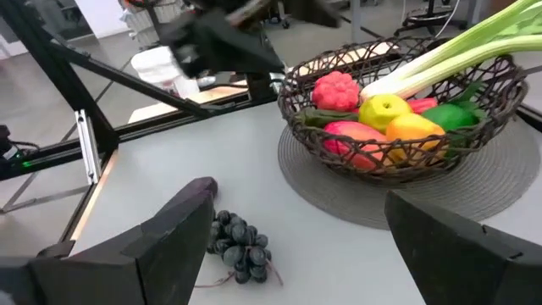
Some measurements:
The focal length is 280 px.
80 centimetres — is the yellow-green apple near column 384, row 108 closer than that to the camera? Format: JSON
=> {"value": true}
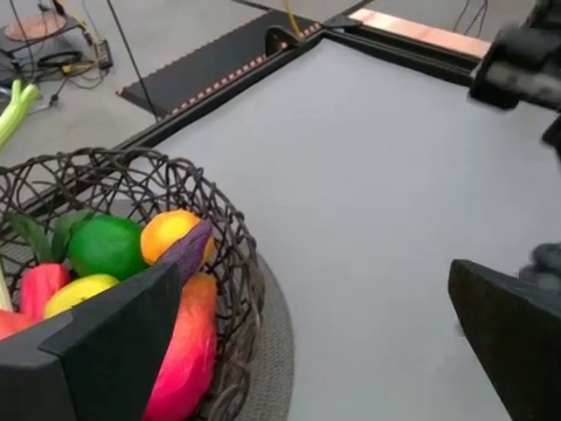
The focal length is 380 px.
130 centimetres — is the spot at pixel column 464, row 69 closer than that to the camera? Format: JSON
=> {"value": true}
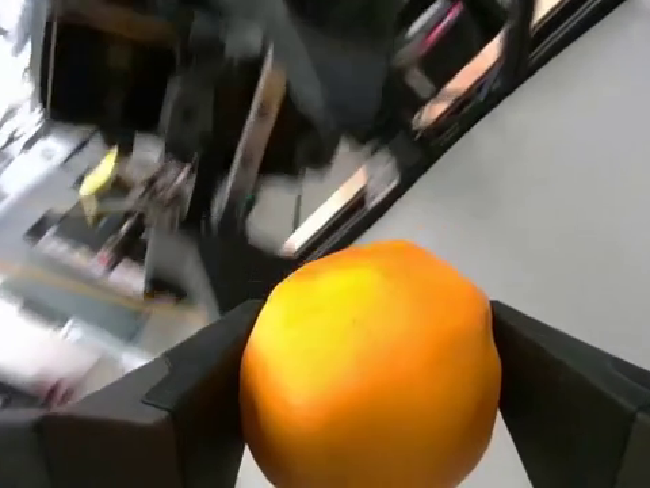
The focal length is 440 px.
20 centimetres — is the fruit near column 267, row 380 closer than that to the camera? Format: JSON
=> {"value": true}
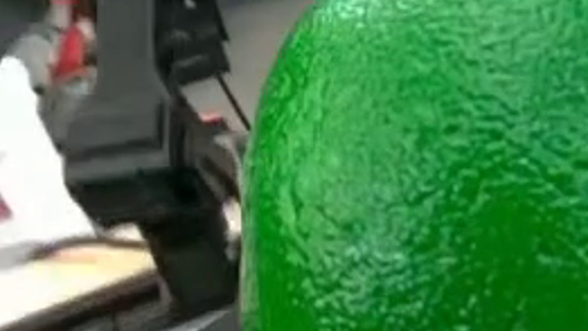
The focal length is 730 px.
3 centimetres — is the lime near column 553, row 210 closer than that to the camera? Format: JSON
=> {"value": false}
